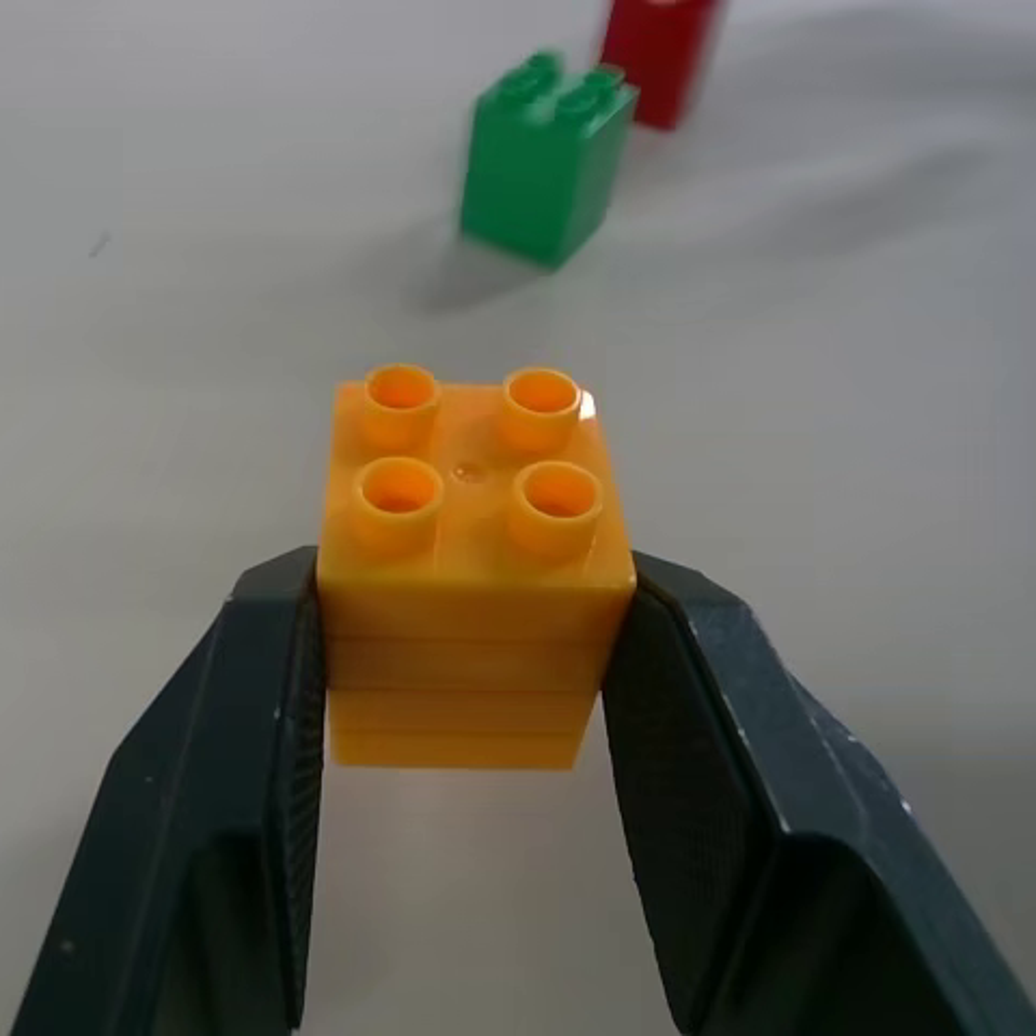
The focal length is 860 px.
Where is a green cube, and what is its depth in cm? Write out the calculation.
Location: (551, 130)
Edges: (518, 254), (563, 74)
Apparent size = √((563 - 518)² + (254 - 74)²) = 186 px
Actual size ≈ 4.7 cm
Depth = focal length × actual size / apparent size = 860 × 4.7 / 186 = 21.7 cm
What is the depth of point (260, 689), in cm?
6.8
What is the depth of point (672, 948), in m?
0.071
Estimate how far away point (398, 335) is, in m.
0.200
